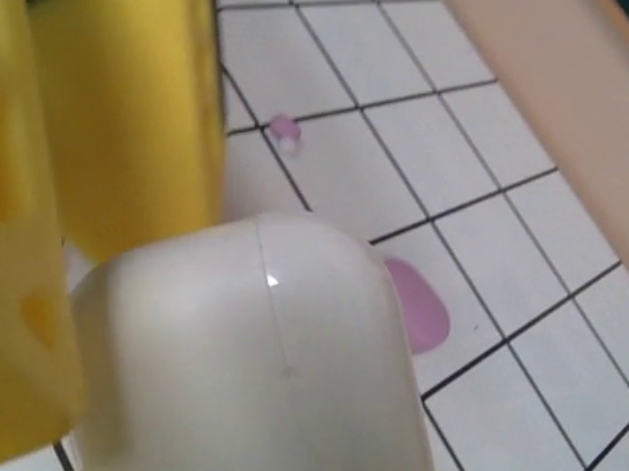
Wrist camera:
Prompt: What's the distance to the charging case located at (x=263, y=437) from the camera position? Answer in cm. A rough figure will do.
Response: 7cm

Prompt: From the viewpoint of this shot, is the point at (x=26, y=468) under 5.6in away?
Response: no

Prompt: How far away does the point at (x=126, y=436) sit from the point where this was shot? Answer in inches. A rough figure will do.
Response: 3in

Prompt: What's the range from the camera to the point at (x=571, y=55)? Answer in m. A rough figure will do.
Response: 0.58m

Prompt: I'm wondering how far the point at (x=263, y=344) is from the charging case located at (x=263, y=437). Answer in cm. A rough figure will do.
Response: 1cm

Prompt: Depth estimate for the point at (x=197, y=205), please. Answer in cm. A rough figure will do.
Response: 11cm

